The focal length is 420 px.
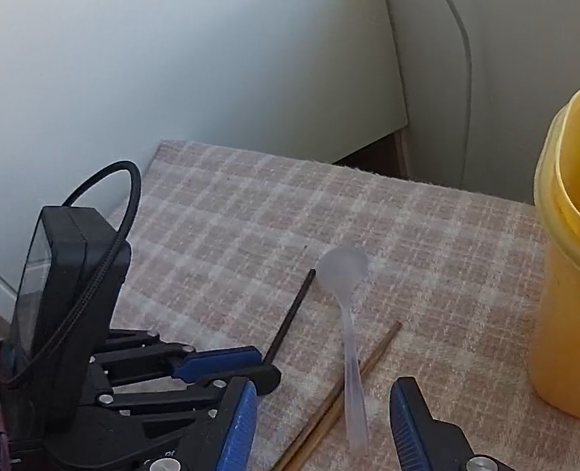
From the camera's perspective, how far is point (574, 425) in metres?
0.168

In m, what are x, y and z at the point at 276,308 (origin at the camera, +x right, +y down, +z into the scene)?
(-0.010, 0.050, 0.285)

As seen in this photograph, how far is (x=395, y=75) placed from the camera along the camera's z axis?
55.7 cm

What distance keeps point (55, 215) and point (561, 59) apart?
38.5 cm

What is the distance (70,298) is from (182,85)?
0.376 m

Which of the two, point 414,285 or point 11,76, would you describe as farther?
point 11,76

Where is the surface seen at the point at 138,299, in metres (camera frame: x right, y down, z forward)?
(-0.128, 0.051, 0.334)

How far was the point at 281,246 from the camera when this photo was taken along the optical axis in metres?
0.322

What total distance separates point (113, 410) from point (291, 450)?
0.332 ft

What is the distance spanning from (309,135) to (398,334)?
377 mm

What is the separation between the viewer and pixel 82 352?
0.136 metres

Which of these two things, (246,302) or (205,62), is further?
(205,62)

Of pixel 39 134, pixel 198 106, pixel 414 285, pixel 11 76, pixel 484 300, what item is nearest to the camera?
pixel 484 300

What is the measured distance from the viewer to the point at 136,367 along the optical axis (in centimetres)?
21.8

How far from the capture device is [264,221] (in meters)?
0.346

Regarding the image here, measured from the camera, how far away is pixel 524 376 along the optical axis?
199mm

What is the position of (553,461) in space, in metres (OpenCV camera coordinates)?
(0.135, 0.113, 0.160)

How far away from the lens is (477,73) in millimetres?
404

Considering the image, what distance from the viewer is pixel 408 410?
93mm

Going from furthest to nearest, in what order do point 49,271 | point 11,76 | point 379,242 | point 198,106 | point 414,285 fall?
point 198,106, point 11,76, point 379,242, point 414,285, point 49,271

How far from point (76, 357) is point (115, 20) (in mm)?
378

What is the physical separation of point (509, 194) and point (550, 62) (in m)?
0.189

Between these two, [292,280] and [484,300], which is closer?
[484,300]
